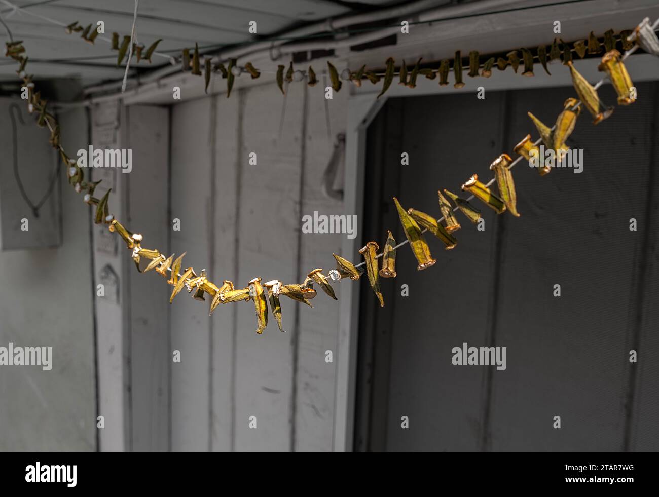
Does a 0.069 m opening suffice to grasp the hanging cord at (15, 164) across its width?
no
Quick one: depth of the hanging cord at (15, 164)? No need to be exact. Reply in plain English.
In camera coordinates, the hanging cord at (15, 164) has a depth of 1.9 m.
